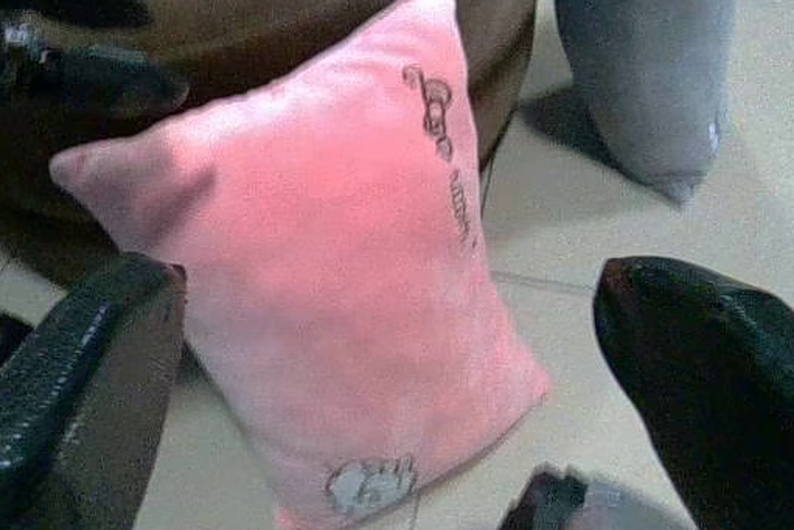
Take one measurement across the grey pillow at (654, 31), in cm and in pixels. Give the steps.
True size ≈ 15.5 cm
Endpoints: (561, 31), (731, 31)
Size in the image = 731 − 561 = 170 px
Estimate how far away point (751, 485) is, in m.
0.07
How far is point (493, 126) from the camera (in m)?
0.70
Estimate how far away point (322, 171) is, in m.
0.37
